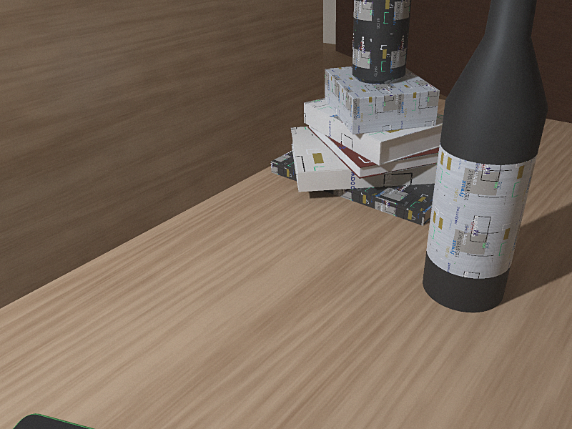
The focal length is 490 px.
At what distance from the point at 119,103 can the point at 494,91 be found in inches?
23.14

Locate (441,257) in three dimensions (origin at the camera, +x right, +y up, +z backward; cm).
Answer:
(14.0, -3.9, -44.2)

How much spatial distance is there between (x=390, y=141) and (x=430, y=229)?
16.2cm

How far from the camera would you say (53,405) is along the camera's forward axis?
1.263 ft

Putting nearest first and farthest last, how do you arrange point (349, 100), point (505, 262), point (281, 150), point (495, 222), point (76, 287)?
1. point (495, 222)
2. point (505, 262)
3. point (76, 287)
4. point (349, 100)
5. point (281, 150)

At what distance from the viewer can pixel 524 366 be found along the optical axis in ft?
1.304

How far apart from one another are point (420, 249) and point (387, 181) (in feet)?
0.398

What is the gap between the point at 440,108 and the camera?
3.034ft

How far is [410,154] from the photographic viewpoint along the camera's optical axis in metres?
0.608

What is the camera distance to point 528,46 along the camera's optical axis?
35.3 centimetres

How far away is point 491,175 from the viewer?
0.381m

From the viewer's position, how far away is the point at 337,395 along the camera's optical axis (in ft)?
1.253

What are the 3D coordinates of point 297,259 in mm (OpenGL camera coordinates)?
(13, -49, -535)

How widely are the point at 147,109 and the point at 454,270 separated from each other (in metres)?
0.577

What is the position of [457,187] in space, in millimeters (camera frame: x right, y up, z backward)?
(140, 22, -400)

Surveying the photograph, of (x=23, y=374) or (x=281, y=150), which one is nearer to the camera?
(x=23, y=374)

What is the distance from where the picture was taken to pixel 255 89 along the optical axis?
0.989 metres

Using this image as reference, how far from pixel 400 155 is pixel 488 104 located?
0.788 ft

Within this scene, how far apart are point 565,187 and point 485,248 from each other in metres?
0.310

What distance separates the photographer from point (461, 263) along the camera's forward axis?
0.430 metres

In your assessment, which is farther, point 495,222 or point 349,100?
point 349,100

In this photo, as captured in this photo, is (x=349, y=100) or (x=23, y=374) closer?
(x=23, y=374)

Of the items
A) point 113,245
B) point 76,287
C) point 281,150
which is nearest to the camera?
point 76,287
